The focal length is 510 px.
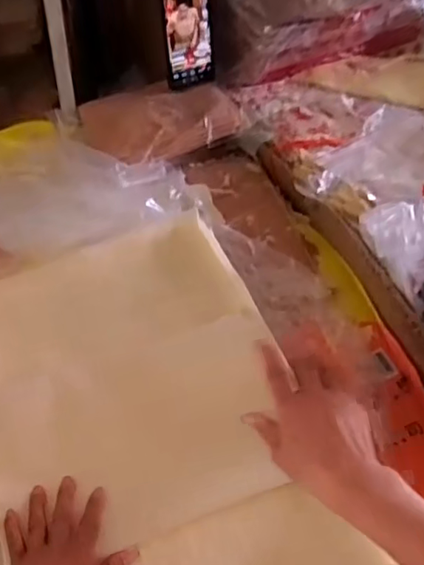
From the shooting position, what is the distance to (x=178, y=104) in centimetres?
87.9

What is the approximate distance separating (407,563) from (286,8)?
29.27 inches

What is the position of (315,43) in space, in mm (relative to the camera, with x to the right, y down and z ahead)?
(141, -342, 937)

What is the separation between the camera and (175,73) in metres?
0.900

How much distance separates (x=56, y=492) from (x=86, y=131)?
1.937ft

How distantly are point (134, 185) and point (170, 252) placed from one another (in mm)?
149

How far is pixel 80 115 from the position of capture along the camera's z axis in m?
0.888

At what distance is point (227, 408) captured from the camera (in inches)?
19.93

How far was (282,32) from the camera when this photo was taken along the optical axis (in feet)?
2.881

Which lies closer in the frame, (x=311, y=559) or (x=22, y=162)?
(x=311, y=559)

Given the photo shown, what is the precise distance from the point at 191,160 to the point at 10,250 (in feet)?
1.092

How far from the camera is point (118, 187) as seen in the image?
2.387 feet

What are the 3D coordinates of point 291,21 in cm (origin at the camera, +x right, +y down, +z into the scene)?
(9.5, -34.6, 86.7)

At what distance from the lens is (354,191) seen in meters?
0.743

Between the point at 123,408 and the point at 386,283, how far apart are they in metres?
0.313

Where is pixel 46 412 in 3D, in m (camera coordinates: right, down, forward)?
(-0.179, 0.139, 0.507)

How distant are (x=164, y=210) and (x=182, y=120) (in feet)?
0.639

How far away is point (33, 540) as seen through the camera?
403mm

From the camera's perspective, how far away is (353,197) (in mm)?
741
